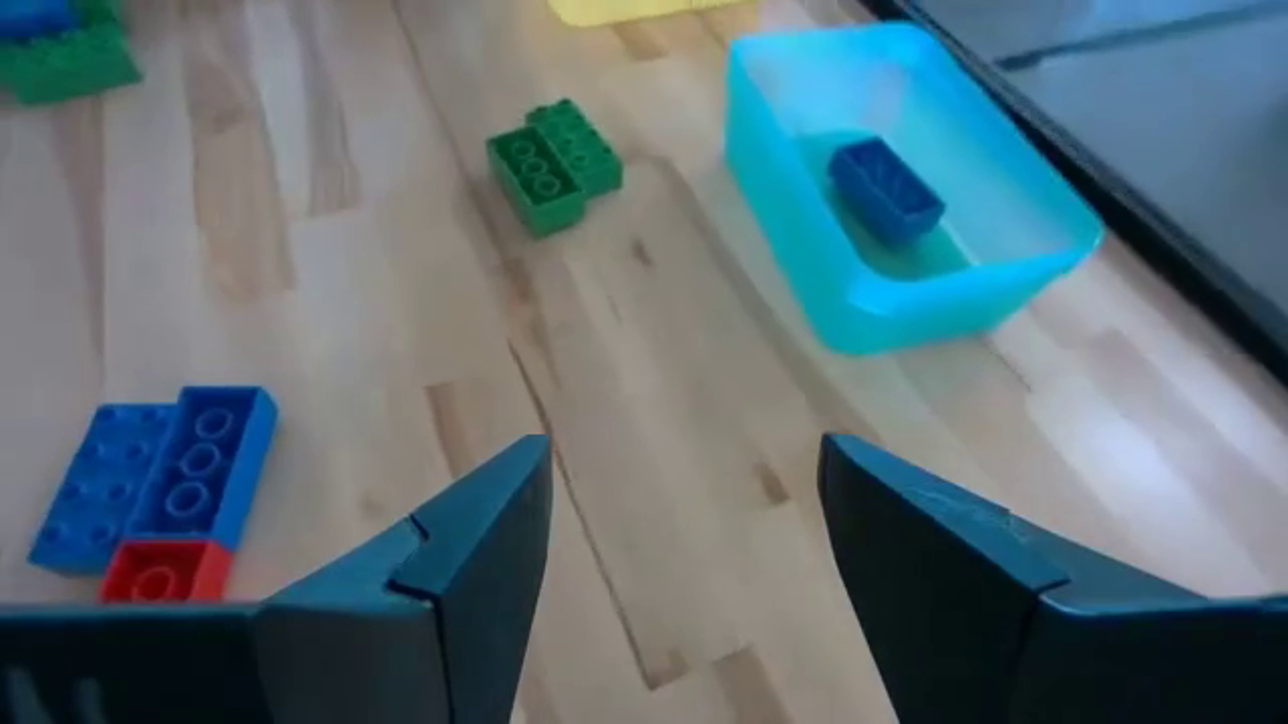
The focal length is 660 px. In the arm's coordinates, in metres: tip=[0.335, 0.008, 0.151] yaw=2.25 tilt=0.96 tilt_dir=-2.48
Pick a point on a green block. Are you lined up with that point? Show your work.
Green block: pixel (544, 190)
Spot straight below the gripper: (654, 656)
Error right in the picture ≈ -0.059 m
Error up in the picture ≈ 0.228 m
Picture right, in the arm's axes = (cos(yaw), sin(yaw)) = (cos(2.25), sin(2.25)) = (-0.628, 0.778)
Picture up, in the arm's axes = (-sin(yaw), cos(yaw)) = (-0.778, -0.628)
Move = error right · picture right + error up · picture up = -0.059 · (-0.628, 0.778) + 0.228 · (-0.778, -0.628) = (-0.140, -0.189) m
New position = tip + move = (0.335, 0.008) + (-0.140, -0.189) = (0.195, -0.181) m
Length of the move = √((-0.140)² + (-0.189)²) = 0.235 m
Lined up (within 0.02 m)? 0.235 ≥ 0.02, so no
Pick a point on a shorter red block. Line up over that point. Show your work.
Shorter red block: pixel (164, 572)
Spot straight below the gripper: (654, 656)
Error right in the picture ≈ -0.172 m
Error up in the picture ≈ 0.019 m
Picture right, in the arm's axes = (cos(yaw), sin(yaw)) = (cos(2.25), sin(2.25)) = (-0.628, 0.778)
Picture up, in the arm's axes = (-sin(yaw), cos(yaw)) = (-0.778, -0.628)
Move = error right · picture right + error up · picture up = -0.172 · (-0.628, 0.778) + 0.019 · (-0.778, -0.628) = (0.093, -0.146) m
New position = tip + move = (0.335, 0.008) + (0.093, -0.146) = (0.428, -0.138) m
Length of the move = √(0.093² + (-0.146)²) = 0.173 m
Lined up before the move (within 0.02 m)? 0.173 ≥ 0.02, so no
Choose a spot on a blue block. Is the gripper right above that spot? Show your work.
Blue block: pixel (105, 479)
Spot straight below the gripper: (654, 656)
Error right in the picture ≈ -0.207 m
Error up in the picture ≈ 0.053 m
Picture right, in the arm's axes = (cos(yaw), sin(yaw)) = (cos(2.25), sin(2.25)) = (-0.628, 0.778)
Picture up, in the arm's axes = (-sin(yaw), cos(yaw)) = (-0.778, -0.628)
Move = error right · picture right + error up · picture up = -0.207 · (-0.628, 0.778) + 0.053 · (-0.778, -0.628) = (0.089, -0.194) m
New position = tip + move = (0.335, 0.008) + (0.089, -0.194) = (0.424, -0.186) m
Length of the move = √(0.089² + (-0.194)²) = 0.213 m
Lined up (within 0.02 m)? 0.213 ≥ 0.02, so no
